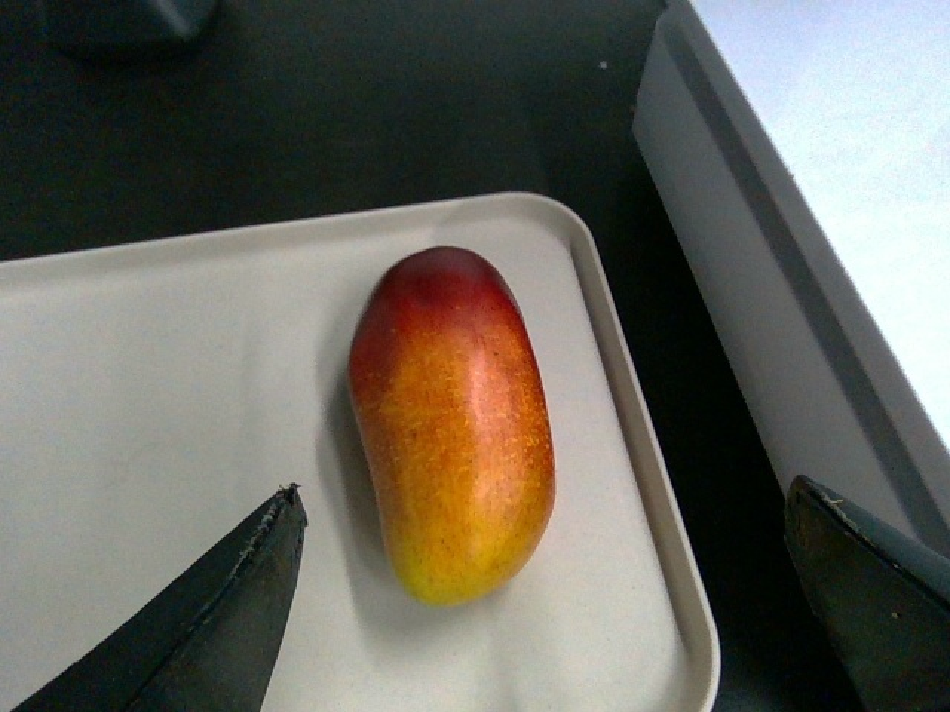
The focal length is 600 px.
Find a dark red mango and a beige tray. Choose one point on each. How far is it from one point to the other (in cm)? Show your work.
Dark red mango: pixel (453, 423), depth ≈ 16.5 cm
Beige tray: pixel (180, 386), depth ≈ 23.3 cm
Offset in the image plane ≈ 11.1 cm
Depth offset = 23.3 - 16.5 = 6.8 cm
Total distance = √(offset in the image plane² + depth offset²) = √(11.1² + 6.8²) = 13.0 cm
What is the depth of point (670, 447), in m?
0.217
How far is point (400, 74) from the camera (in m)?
0.326
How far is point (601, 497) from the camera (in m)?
0.205
